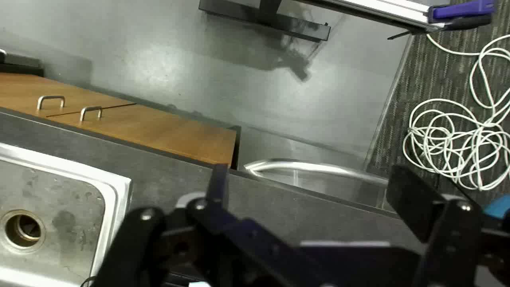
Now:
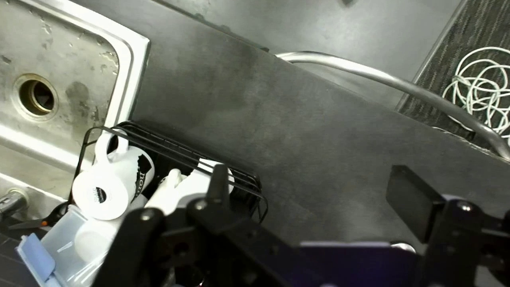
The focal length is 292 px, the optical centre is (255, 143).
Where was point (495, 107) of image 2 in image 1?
[450, 149]
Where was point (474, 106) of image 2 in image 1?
[432, 151]
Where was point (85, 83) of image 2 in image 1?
[70, 211]
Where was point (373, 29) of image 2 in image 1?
[330, 97]
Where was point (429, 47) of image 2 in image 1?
[381, 105]
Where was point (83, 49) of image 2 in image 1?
[67, 181]
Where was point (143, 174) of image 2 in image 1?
out of view
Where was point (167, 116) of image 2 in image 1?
hidden
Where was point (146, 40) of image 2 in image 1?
[128, 179]
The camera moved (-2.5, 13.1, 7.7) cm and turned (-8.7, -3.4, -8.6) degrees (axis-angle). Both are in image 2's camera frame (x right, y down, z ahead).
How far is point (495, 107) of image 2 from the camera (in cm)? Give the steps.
Match in image 1: (450, 149)
Lens distortion: small
Corrected for the turn = (450, 149) rotated by (8.7, 3.4, 8.6) degrees = (476, 136)
Disparity in y = 136 − 107 = 29 px
Pixels from centre = 136 − 143 = -7 px
Depth = (focal length × move down − pixels from centre × move ahead) ÷ disparity = (292 × 13.1 − (-7) × 7.7) ÷ 29 = (3825.2 − (-53.9)) ÷ 29 = 3879.1 ÷ 29 = 133.8 cm
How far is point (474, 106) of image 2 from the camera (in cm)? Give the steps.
Match in image 1: (432, 151)
Lens distortion: small
Corrected for the turn = (432, 151) rotated by (8.7, 3.4, 8.6) degrees = (457, 135)
Disparity in y = 135 − 106 = 29 px
Pixels from centre = 135 − 143 = -8 px
Depth = (focal length × move down − pixels from centre × move ahead) ÷ disparity = (292 × 13.1 − (-8) × 7.7) ÷ 29 = (3825.2 − (-61.6)) ÷ 29 = 3886.8 ÷ 29 = 134.0 cm
